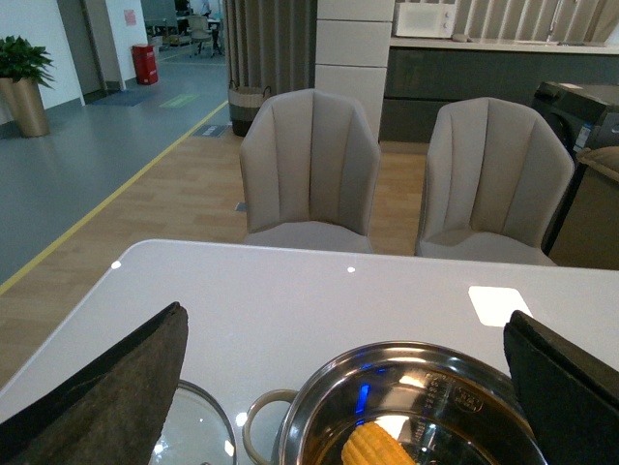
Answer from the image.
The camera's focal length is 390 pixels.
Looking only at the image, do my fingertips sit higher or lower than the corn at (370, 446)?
Higher.

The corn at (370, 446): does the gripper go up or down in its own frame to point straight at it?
Down.

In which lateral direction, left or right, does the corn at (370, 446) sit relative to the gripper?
Right.

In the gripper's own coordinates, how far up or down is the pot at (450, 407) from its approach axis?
Down 10.7 in.

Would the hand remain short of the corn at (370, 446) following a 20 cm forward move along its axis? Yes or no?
No.

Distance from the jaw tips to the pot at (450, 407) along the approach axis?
6.8 in.

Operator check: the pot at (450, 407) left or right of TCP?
Right.

